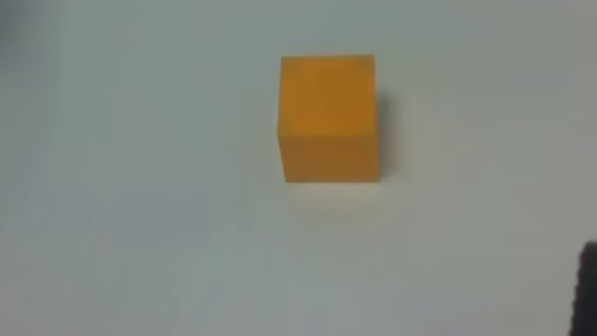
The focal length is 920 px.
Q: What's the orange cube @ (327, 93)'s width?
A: 40 mm.
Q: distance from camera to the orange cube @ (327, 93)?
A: 388 mm.
